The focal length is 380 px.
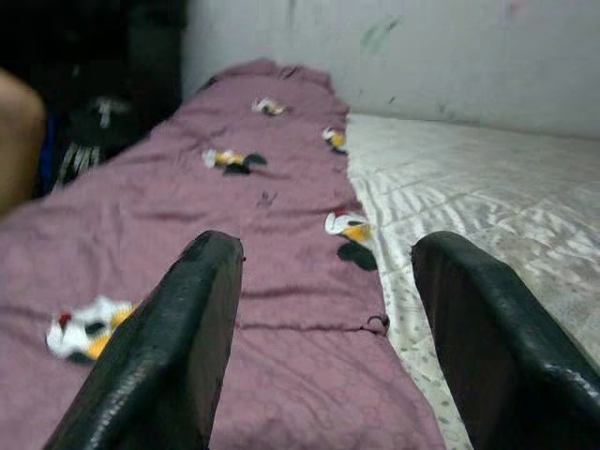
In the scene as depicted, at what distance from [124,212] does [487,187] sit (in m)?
0.70

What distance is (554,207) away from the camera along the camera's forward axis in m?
0.74

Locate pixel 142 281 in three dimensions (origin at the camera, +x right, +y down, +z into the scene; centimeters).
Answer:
(-16.0, 6.1, 38.9)

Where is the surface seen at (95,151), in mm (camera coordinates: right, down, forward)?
(-592, -205, 1104)

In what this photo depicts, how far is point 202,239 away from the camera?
8.8 cm

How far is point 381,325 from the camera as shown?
36.7 centimetres

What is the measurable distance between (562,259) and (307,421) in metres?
0.50

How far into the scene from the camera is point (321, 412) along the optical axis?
0.26 metres

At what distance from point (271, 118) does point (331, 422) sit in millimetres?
923

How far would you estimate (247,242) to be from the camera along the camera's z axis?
482 mm

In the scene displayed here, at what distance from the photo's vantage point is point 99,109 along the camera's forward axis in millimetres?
1124

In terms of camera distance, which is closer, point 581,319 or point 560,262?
point 581,319

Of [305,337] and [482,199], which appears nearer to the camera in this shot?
[305,337]

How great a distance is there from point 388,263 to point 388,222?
127 mm

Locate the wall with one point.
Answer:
(422, 47)

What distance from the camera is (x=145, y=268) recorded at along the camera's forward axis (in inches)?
16.16

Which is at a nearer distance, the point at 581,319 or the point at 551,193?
the point at 581,319

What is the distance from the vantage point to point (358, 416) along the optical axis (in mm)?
261
